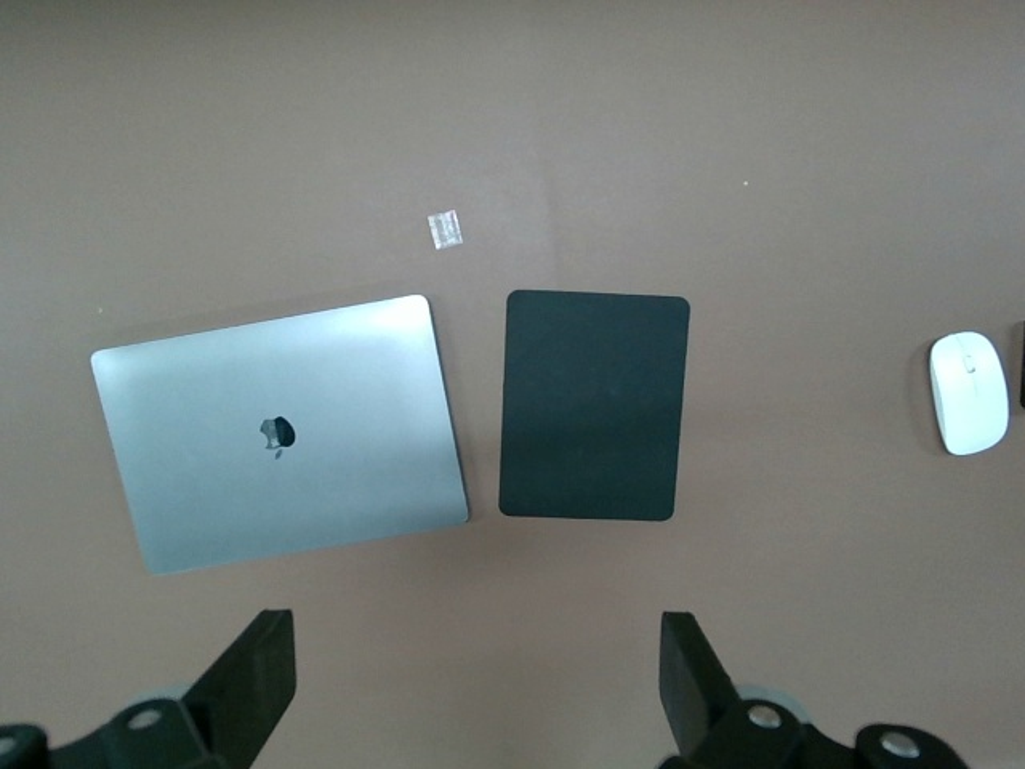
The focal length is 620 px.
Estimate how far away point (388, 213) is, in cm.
53.6
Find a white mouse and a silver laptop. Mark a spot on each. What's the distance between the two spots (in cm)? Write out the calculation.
White mouse: pixel (969, 385), depth ≈ 54.3 cm
Silver laptop: pixel (290, 433), depth ≈ 54.9 cm
Difference in the image plane ≈ 60.2 cm
Depth difference = 54.9 - 54.3 = 0.6 cm
Straight-line distance = sqrt(difference in the image plane^2 + depth difference^2) = sqrt(60.2^2 + 0.6^2) = 60.2 cm
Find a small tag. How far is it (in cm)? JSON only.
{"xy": [446, 233], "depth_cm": 53.9}
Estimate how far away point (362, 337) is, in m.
0.540
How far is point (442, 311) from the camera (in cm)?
54.8
